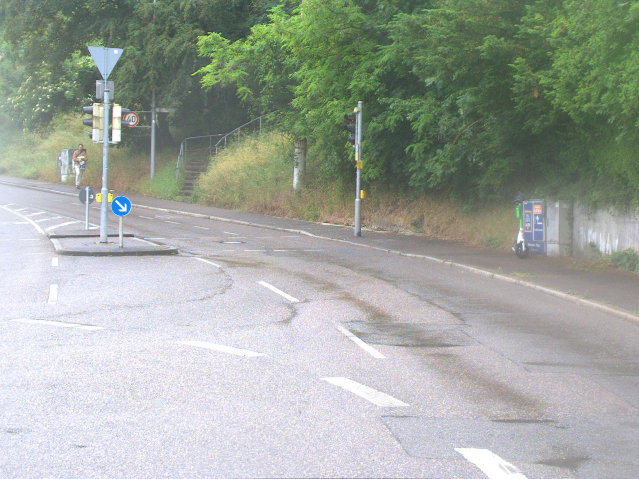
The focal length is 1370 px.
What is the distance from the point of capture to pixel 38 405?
10243 millimetres

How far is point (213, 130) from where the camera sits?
55066mm

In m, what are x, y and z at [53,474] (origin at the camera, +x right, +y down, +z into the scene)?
(-1.49, 1.31, 7.66)

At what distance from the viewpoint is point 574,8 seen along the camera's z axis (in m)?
25.0

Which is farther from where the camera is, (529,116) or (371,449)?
(529,116)

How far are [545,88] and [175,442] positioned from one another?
16488 mm

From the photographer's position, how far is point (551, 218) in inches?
1078

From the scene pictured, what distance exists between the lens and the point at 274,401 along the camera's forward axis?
410 inches

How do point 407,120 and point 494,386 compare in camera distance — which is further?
point 407,120

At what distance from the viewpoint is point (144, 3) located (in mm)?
52615

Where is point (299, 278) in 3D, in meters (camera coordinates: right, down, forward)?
(-0.33, 0.63, 22.37)

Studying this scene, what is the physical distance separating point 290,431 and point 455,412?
1518mm

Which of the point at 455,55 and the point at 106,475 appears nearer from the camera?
the point at 106,475

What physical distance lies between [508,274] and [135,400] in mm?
13306

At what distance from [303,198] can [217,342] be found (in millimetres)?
27410

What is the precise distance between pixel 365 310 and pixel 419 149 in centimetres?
1649

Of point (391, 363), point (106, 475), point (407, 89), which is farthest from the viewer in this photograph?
point (407, 89)

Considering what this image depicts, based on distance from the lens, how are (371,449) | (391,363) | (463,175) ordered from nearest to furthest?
(371,449)
(391,363)
(463,175)

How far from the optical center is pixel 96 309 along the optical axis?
17.5 metres

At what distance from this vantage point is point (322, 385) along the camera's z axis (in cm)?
1104

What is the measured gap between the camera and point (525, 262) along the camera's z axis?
2547 cm

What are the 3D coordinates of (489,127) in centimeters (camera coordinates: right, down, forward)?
(377, -248, 3035)

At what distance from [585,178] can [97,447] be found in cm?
1938
